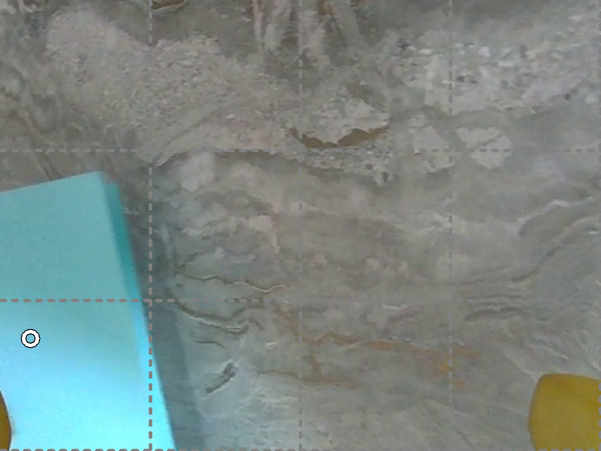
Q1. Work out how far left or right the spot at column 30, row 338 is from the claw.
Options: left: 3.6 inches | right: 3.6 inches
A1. left: 3.6 inches

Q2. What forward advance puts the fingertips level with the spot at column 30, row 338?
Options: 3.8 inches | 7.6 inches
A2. 3.8 inches

